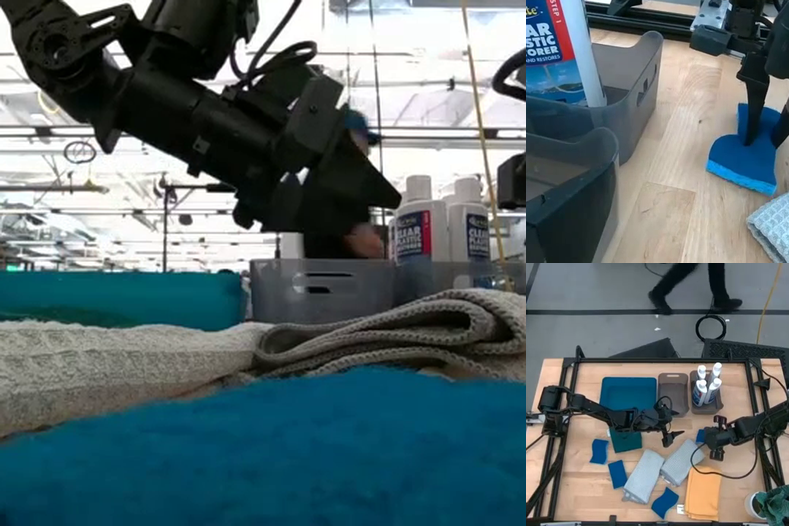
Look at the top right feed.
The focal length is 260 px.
1. would 10 centimetres of forward travel leave the gripper short of the white bottles at [530, 35]
No.
2. Give me the in-plane correction for aiming the gripper at the white bottles at [530, 35].
11.3 centimetres to the left, 5.4 centimetres up.
